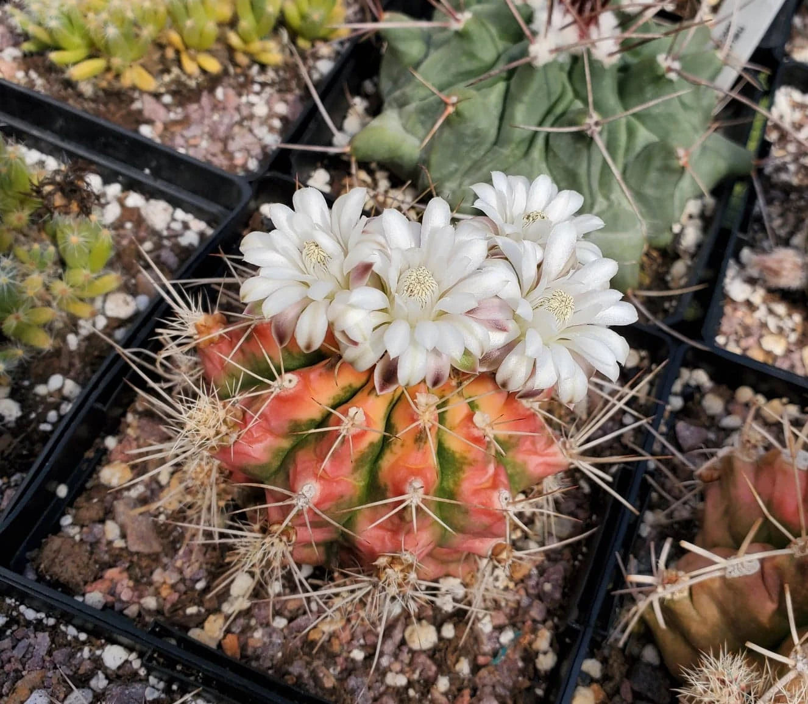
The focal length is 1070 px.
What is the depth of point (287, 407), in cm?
20.2
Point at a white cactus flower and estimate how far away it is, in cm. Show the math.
Position in the image: (423, 301)
Edges: (376, 387), (473, 225)
Size in the image = √((473 - 376)² + (387 - 225)²) = 189 px
True size ≈ 3.2 cm
Distance = focal length · true size / size in the image = 1070 · 3.2 / 189 = 18.1 cm
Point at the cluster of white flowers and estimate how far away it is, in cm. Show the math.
Position in the image: (445, 288)
Edges: (245, 259), (632, 307)
Size in the image = √((632 - 245)² + (307 - 259)²) = 390 px
True size ≈ 6.9 cm
Distance = focal length · true size / size in the image = 1070 · 6.9 / 390 = 18.9 cm
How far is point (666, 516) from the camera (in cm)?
26.4
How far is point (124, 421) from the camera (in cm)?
26.2
